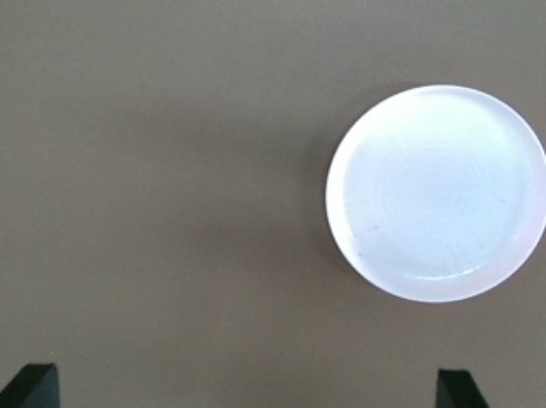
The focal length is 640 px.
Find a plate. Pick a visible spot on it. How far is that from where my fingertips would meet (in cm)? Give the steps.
Where the fingertips would meet: pixel (254, 384), depth ≈ 16.4 cm
Plate: pixel (437, 188), depth ≈ 54.1 cm
Ahead = object depth − fingertip depth = 54.1 − 16.4 = 37.7 cm
Right of the fingertips ≈ 12.9 cm
Down from the fingertips ≈ -2.8 cm
Total distance = √(ahead² + right² + down²) = √(37.7² + 12.9² + (-2.8)²) = 39.9 cm
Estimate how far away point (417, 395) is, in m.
0.581
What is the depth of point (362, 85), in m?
0.534
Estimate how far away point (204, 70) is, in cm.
53.7
